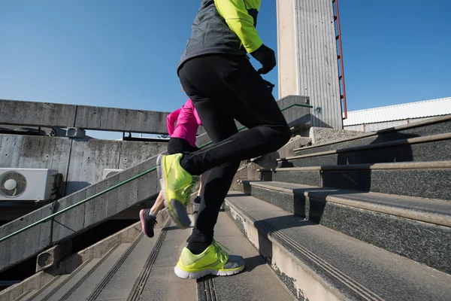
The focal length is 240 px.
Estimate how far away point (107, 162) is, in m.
3.398
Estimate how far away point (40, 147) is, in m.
3.285
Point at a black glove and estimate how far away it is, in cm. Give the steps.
Location: (264, 59)
Endpoints: (261, 45), (268, 71)
Span in the image = √((268 − 261)² + (71 − 45)²) = 27 px
True span ≈ 11.5 cm
Depth = focal length × true span ÷ span in the image = 240 × 11.5 ÷ 27 = 102.2 cm
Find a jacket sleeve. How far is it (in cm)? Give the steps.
Location: (172, 121)
Endpoints: (169, 135), (179, 108)
Span in the image = √((179 − 169)² + (135 − 108)²) = 29 px
True span ≈ 27.3 cm
Depth = focal length × true span ÷ span in the image = 240 × 27.3 ÷ 29 = 225.9 cm
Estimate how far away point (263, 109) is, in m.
1.007
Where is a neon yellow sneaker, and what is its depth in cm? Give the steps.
Location: (175, 187)
Endpoints: (168, 155), (183, 228)
Span in the image = √((183 − 168)² + (228 − 155)²) = 75 px
True span ≈ 30.6 cm
Depth = focal length × true span ÷ span in the image = 240 × 30.6 ÷ 75 = 97.9 cm
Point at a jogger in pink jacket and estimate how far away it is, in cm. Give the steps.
Location: (177, 144)
Endpoints: (149, 236), (190, 99)
Span in the image = √((190 − 149)² + (236 − 99)²) = 143 px
True span ≈ 120.4 cm
Depth = focal length × true span ÷ span in the image = 240 × 120.4 ÷ 143 = 202.1 cm
